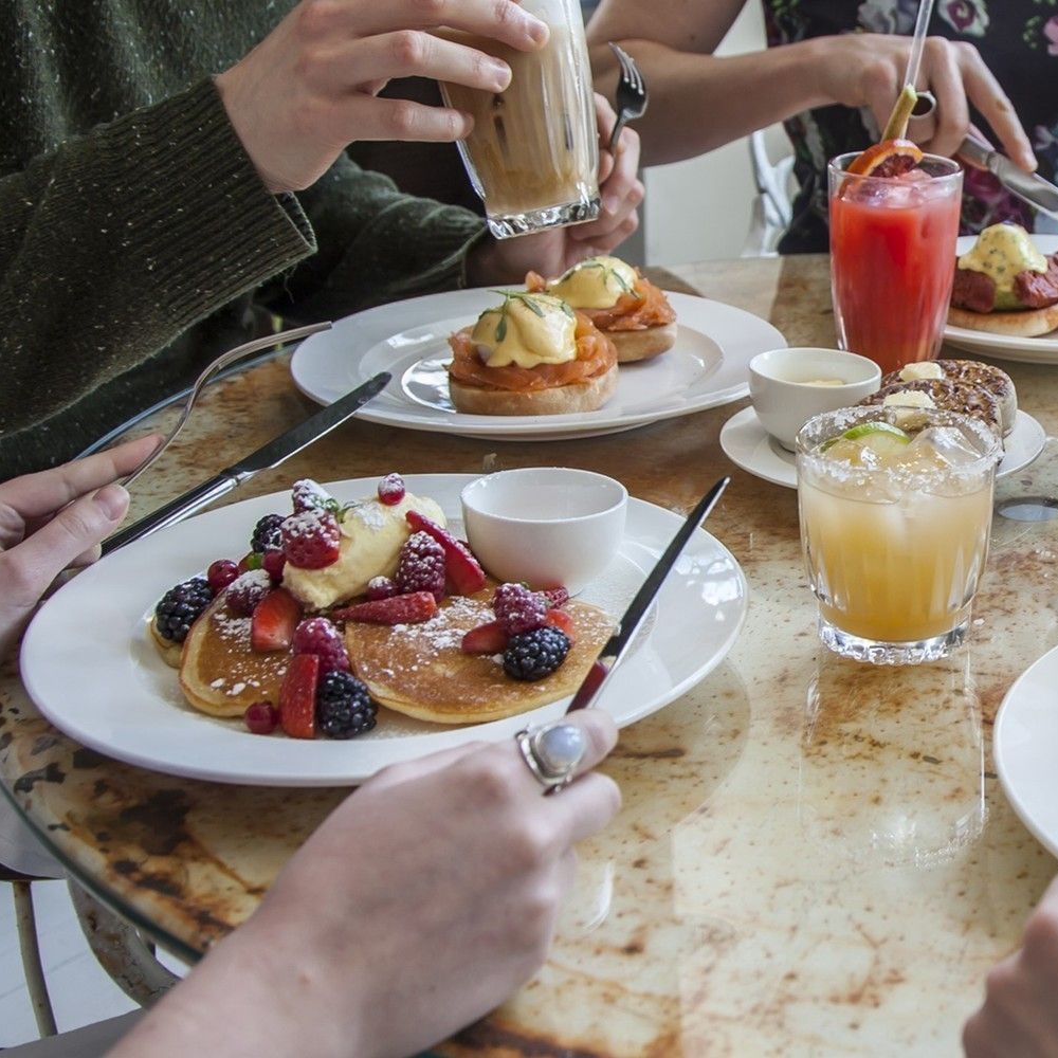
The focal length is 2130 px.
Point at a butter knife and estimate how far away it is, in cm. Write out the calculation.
Location: (252, 463)
Edges: (103, 552), (388, 381)
Size in pixels = sqrt((388 - 103)**2 + (552 - 381)**2) = 332 px
Real size ~ 14.9 cm
Depth = focal length * real size / size in pixels = 2130 * 14.9 / 332 = 95.6 cm
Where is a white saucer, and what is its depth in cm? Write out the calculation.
Location: (783, 462)
Edges: (719, 447), (1043, 447)
Size in pixels = 1043 - 719 = 324 px
Real size ~ 15.3 cm
Depth = focal length * real size / size in pixels = 2130 * 15.3 / 324 = 100.6 cm
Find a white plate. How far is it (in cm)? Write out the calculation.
Location: (185, 741)
Edges: (26, 677), (744, 607)
Size in pixels = sqrt((744 - 26)**2 + (677 - 607)**2) = 721 px
Real size ~ 27.3 cm
Depth = focal length * real size / size in pixels = 2130 * 27.3 / 721 = 80.7 cm
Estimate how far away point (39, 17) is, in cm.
113.4
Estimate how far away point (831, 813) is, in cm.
75.2
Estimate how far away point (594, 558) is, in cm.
86.8
